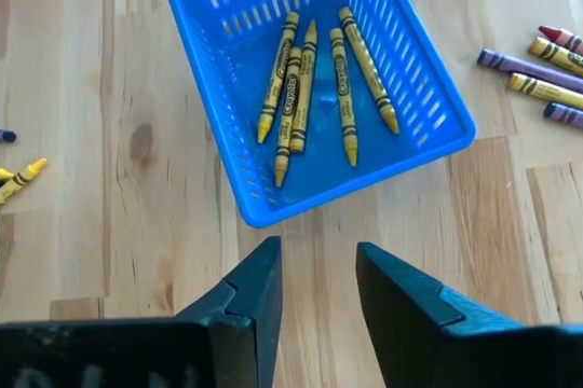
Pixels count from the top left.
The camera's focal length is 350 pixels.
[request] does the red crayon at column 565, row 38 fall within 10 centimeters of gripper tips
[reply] No
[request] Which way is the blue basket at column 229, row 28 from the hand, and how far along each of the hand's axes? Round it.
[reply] Left: 5 centimeters, up: 8 centimeters, forward: 16 centimeters
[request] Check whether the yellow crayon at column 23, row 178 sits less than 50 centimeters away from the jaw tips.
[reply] Yes
